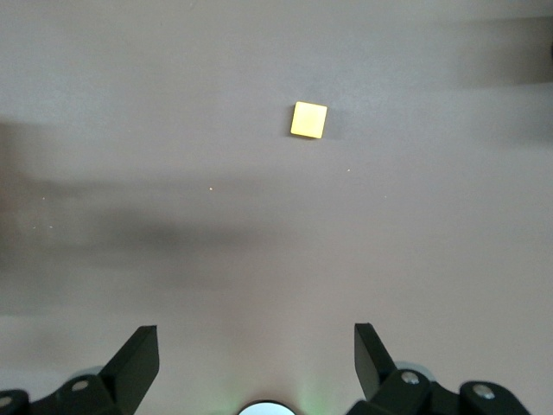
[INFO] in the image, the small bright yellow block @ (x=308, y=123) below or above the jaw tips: above
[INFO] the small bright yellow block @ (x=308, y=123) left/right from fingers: 6.0 cm right
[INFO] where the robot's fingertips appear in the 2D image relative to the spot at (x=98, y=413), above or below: above
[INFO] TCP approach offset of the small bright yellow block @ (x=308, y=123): 37.8 cm
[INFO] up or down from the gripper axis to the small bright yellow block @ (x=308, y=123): up
